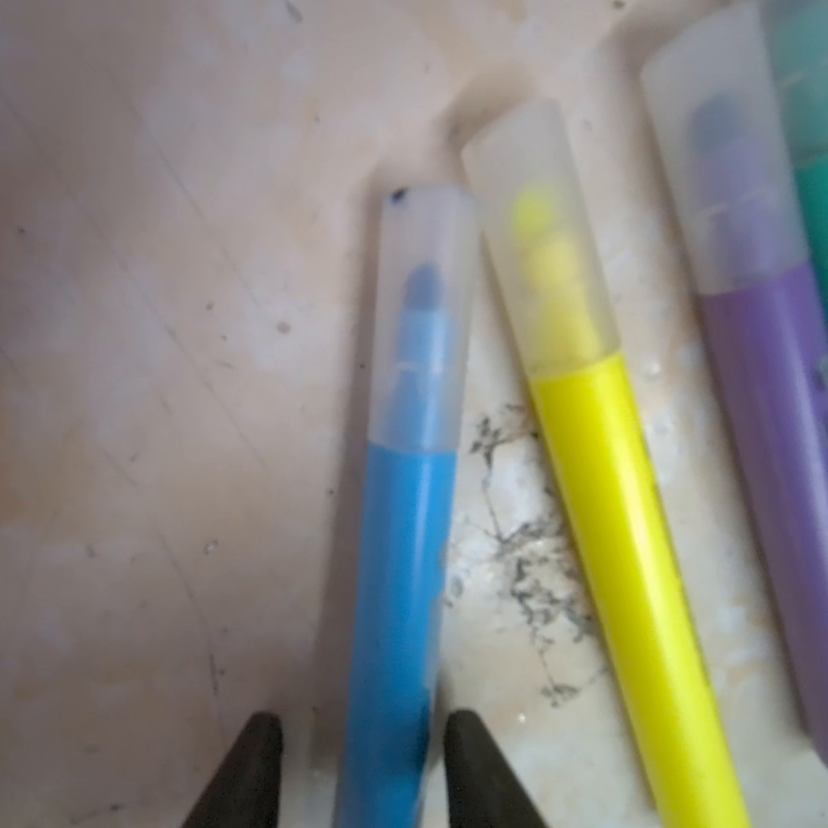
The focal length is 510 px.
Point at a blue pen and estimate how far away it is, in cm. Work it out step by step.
Location: (427, 223)
Edges: (361, 546), (443, 552)
Apparent size = sqrt((443 - 361)^2 + (552 - 546)^2) = 82 px
Real size: about 1.3 cm
Depth = focal length * real size / apparent size = 510 * 1.3 / 82 = 8.1 cm
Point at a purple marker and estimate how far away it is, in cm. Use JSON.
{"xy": [706, 81], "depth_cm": 8.0}
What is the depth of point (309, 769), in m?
0.099
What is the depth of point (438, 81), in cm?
8.2
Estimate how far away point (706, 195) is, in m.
0.083
